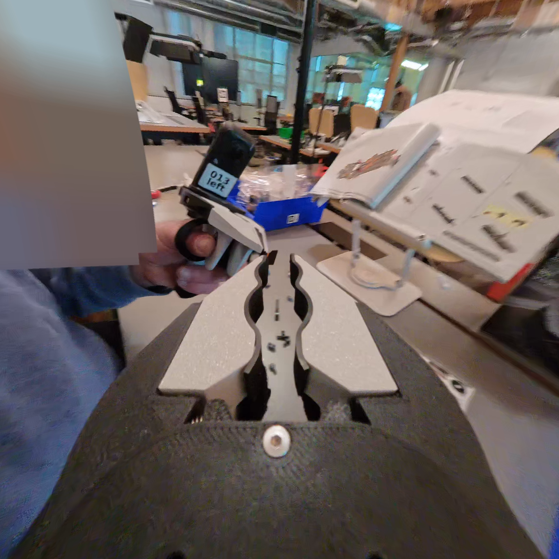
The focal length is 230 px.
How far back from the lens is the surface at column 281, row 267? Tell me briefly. Around 60.8 centimeters.
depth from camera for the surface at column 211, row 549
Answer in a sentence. I'd say 3.7 centimeters.
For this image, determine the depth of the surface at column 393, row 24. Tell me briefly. Estimated at 498.2 centimeters.
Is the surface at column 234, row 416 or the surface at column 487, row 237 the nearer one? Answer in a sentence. That's the surface at column 234, row 416.
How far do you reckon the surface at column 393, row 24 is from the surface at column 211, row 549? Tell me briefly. Roughly 775.1 centimeters.
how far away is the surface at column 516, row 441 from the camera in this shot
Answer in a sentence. The depth is 32.4 centimeters.
